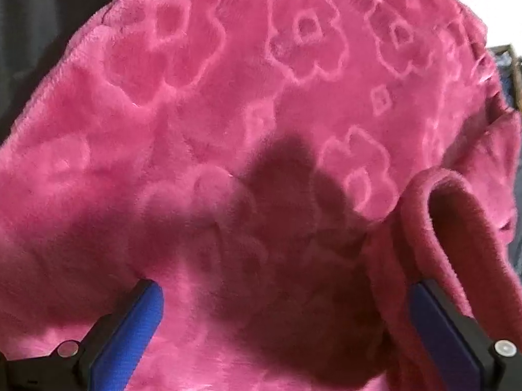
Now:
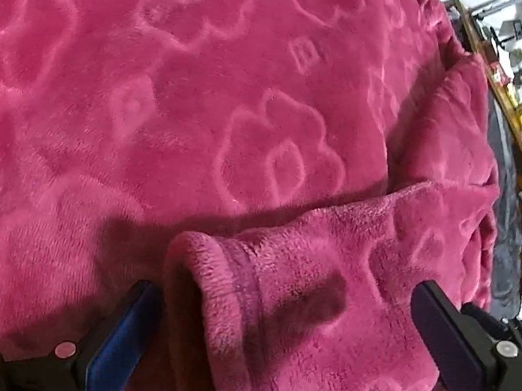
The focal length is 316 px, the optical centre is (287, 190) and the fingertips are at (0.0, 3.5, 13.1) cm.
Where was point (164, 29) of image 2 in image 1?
[285, 64]
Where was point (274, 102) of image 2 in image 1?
[355, 137]
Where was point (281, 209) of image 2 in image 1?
[349, 218]
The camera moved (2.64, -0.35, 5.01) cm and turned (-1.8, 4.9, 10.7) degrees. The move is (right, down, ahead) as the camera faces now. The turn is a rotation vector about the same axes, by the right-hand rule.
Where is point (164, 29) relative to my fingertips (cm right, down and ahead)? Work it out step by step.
Match in image 1: (285, 64)
Lens distortion: too large to triangulate
Depth ≈ 12.6 cm
Right of the camera ≈ -5.8 cm
Down from the camera ≈ -7.6 cm
Offset = (right, down, depth) - fingertips = (-5.8, -7.6, 12.6) - (0.0, 3.5, 13.1) = (-5.8, -11.1, -0.5) cm
Would closing now pinch that exact spot? no
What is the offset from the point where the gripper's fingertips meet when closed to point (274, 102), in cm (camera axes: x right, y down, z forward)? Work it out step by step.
Match in image 1: (355, 137)
Lens distortion: small
Corrected for the turn = (355, 137) rotated by (1.8, -4.9, -10.7) degrees = (316, 118)
Shift in x = 316 - 274 = 42 px
Pixels from centre = 316 - 287 = 29 px
Depth = (focal length × move right - pixels from centre × move ahead) / shift = (316 × 2.64 - 29 × 5.01) / 42 = (834.24 - 145.29) / 42 = 688.95 / 42 = 16.4 cm
Right of the camera = (x - centre x) × depth / focal length = (274 - 287) × 16.4 / 316 = -0.7 cm
Down from the camera = (y - centre y) × depth / focal length = (102 - 190) × 16.4 / 316 = -4.6 cm
Offset = (right, down, depth) - fingertips = (-0.7, -4.6, 16.4) - (0.0, 3.5, 13.1) = (-0.7, -8.1, 3.3) cm
Would closing now pinch that exact spot? no
